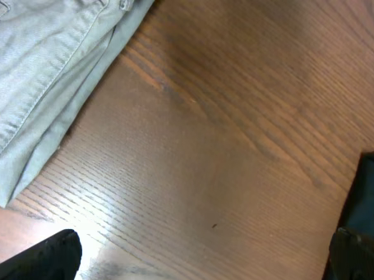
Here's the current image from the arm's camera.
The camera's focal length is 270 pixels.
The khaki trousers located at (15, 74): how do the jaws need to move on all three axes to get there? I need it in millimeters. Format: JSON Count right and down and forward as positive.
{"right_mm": -153, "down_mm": -32, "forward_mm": 146}
